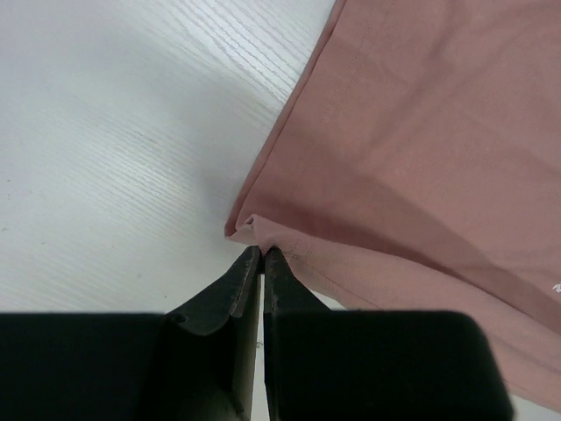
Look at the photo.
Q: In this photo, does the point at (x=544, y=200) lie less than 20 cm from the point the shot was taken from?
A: no
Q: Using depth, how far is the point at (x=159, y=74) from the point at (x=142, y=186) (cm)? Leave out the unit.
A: 7.0
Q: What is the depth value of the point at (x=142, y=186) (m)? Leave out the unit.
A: 0.222
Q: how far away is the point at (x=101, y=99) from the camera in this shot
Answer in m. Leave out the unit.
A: 0.202
